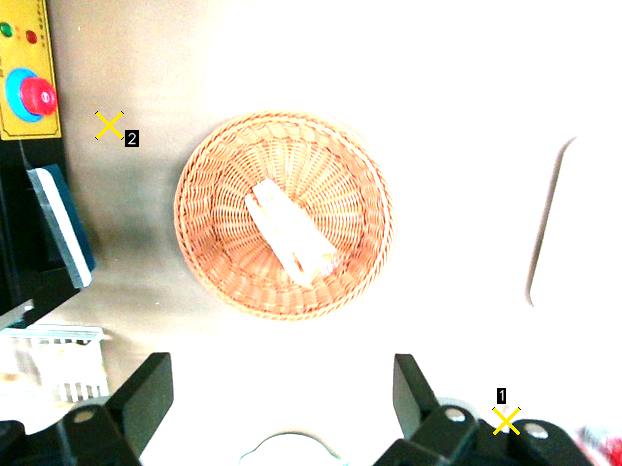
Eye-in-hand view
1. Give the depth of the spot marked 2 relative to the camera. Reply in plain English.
By my estimate, the spot marked 2 is 0.516 m from the camera.
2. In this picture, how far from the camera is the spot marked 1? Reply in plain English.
The spot marked 1 is at a depth of 0.656 m.
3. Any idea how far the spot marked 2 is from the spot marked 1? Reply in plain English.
From the spot marked 2 to the spot marked 1 it is 0.795 m.
